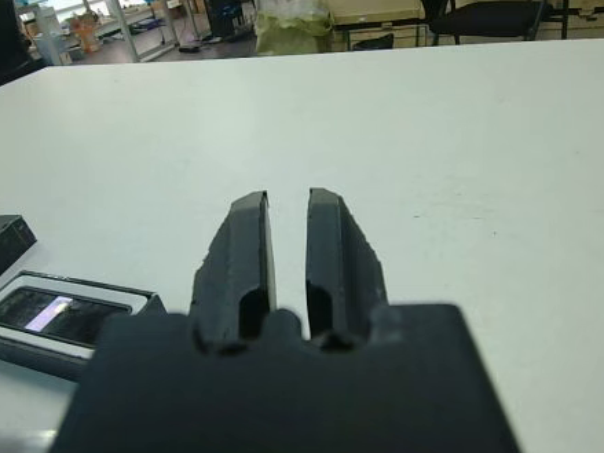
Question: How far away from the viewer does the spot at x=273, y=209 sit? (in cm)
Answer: 31.1

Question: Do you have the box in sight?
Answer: yes

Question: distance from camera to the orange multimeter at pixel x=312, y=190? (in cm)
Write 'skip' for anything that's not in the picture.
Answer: skip

